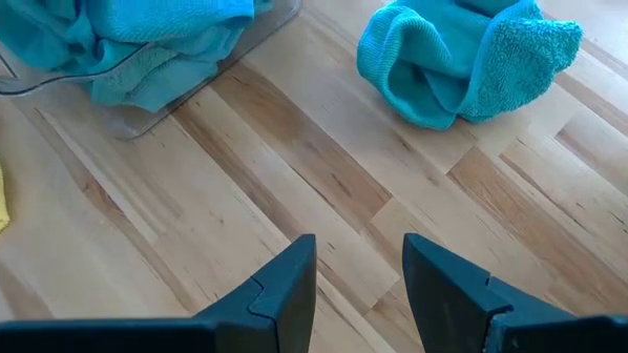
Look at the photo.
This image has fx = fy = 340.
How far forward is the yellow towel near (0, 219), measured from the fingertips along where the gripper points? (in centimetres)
16.9 cm
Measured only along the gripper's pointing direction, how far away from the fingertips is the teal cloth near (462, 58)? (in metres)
0.180 m
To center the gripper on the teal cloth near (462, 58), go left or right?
right
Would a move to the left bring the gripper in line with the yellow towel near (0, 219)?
yes
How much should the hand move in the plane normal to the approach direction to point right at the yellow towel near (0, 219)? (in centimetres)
left: 29.9 cm, down: 7.1 cm
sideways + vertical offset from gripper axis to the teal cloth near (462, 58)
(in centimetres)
right: 8.9 cm, up: 5.9 cm
